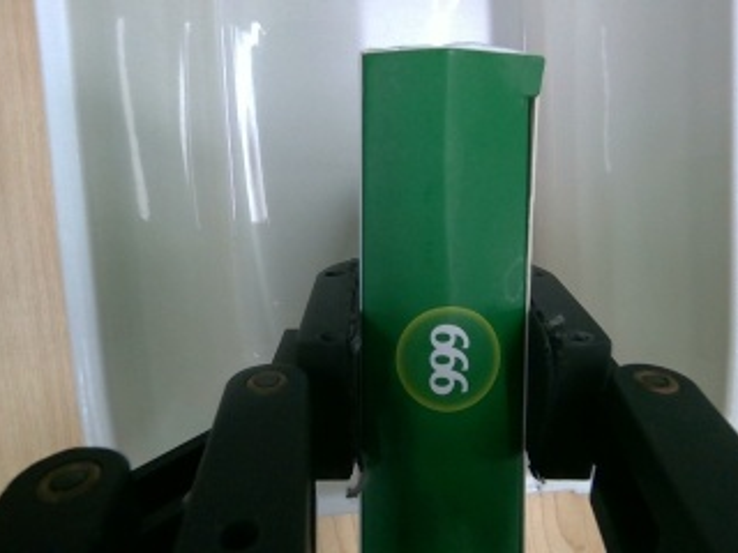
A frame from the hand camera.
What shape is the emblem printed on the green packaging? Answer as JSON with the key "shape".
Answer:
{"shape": "circle"}
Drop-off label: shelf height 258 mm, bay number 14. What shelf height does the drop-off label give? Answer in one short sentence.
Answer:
The shelf height is 258 mm.
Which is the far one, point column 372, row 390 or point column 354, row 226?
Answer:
point column 354, row 226
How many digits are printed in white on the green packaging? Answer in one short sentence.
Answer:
There are three white digits.
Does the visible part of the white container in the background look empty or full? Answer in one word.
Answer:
Empty
